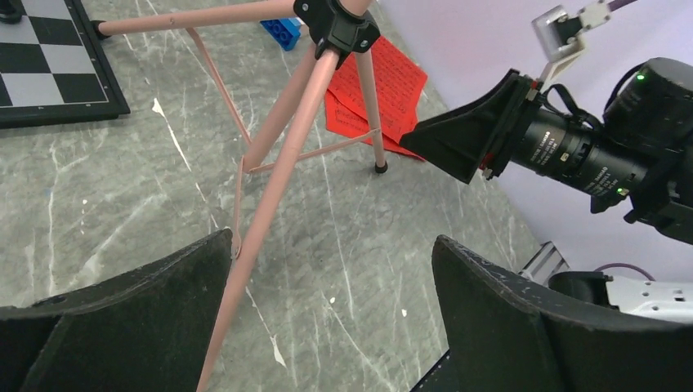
estimated depth of the red page at (347, 124) (metres) = 0.566
the red page at (347, 124) horizontal offset from tool tip (metres; use signs: + is right) = 0.006
